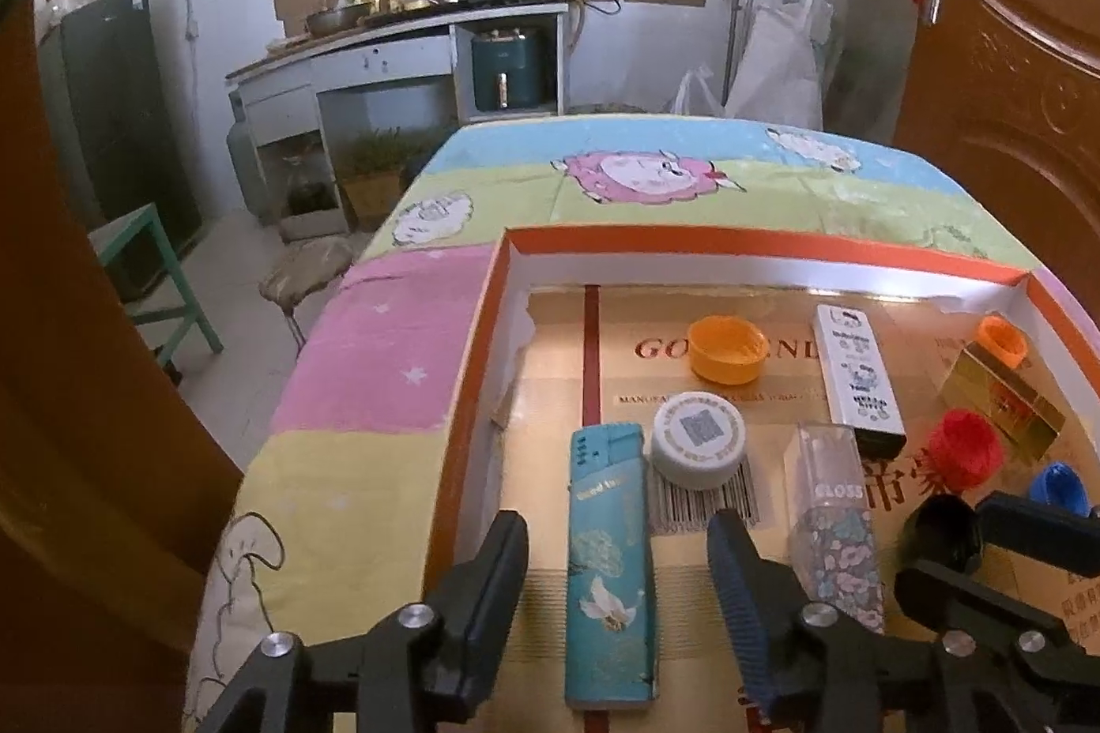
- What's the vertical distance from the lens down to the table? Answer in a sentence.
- The camera is at 13.2 cm.
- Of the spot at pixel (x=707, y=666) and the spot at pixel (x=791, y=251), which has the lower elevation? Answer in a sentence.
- The spot at pixel (x=707, y=666) is lower.
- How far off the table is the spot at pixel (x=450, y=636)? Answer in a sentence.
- Its height is 5.0 cm.
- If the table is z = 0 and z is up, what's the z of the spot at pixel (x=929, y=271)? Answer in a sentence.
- It's 2.2 cm up.
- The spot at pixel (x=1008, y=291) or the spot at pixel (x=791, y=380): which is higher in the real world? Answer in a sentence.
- The spot at pixel (x=1008, y=291) is higher.
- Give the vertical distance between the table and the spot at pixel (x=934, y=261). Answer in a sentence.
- Its height is 2.9 cm.
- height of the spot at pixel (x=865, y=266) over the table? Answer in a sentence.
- Its height is 2.0 cm.
